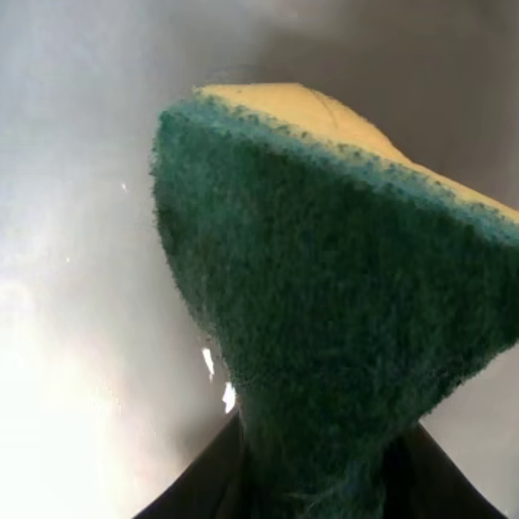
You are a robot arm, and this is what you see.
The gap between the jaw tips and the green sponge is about 4.5 centimetres.
